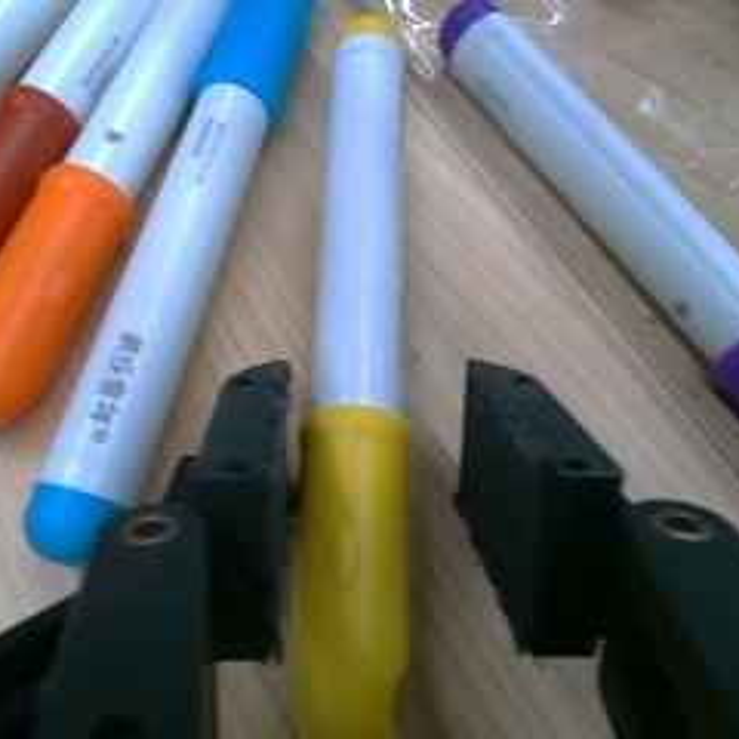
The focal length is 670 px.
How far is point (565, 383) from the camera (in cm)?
11.8
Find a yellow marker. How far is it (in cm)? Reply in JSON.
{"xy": [349, 654], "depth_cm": 7.4}
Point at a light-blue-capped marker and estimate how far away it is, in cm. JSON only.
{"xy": [100, 457], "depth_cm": 9.7}
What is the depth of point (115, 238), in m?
0.118
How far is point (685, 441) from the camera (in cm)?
11.3
